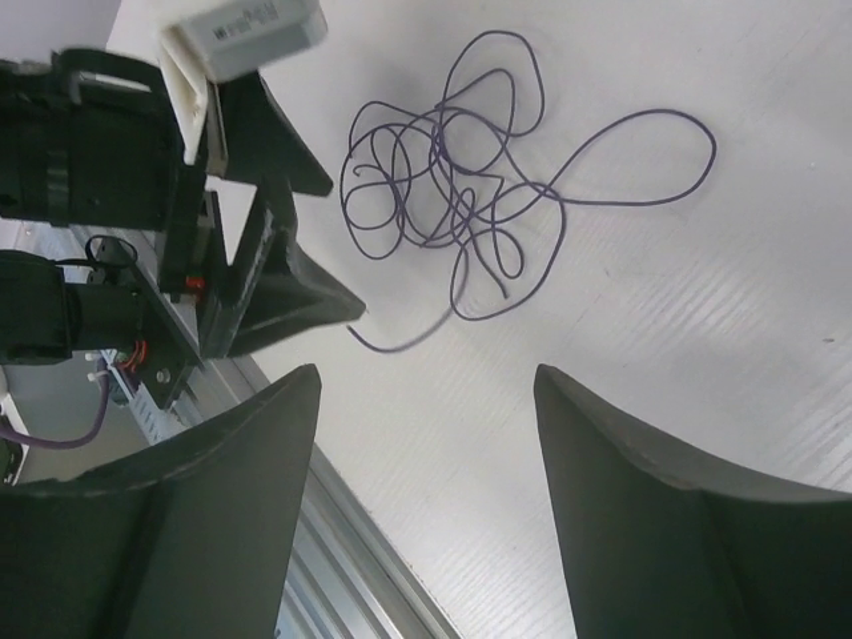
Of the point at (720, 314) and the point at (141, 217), the point at (141, 217) is higher.
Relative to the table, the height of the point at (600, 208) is zero inches.
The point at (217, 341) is five inches above the table.
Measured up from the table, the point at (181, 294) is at six inches.
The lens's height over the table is eleven inches.
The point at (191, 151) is seven inches above the table.
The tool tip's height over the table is six inches.
